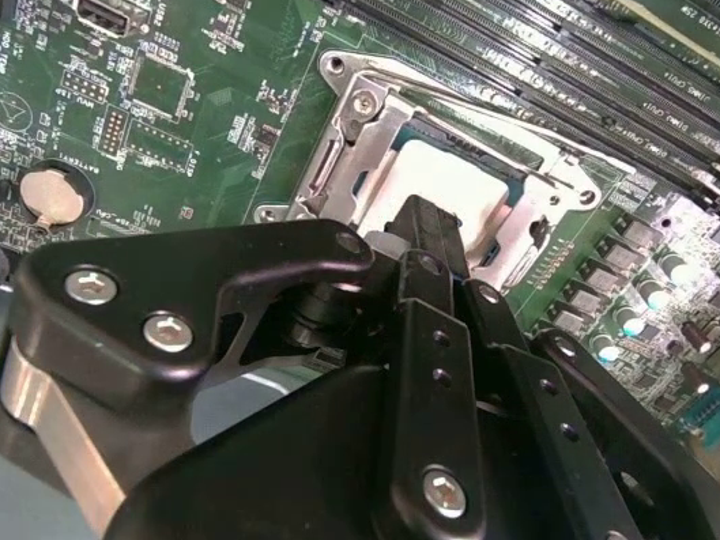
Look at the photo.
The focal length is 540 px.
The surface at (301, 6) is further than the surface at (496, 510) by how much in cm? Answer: approx. 8.2 cm
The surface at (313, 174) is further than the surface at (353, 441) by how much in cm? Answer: approx. 10.2 cm
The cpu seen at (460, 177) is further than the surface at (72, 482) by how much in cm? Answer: approx. 10.2 cm
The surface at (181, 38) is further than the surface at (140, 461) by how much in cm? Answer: approx. 9.5 cm
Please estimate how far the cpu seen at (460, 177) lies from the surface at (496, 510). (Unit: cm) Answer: approx. 11.7 cm
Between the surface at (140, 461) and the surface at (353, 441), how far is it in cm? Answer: approx. 2.6 cm
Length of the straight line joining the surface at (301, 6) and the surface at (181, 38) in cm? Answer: approx. 3.7 cm
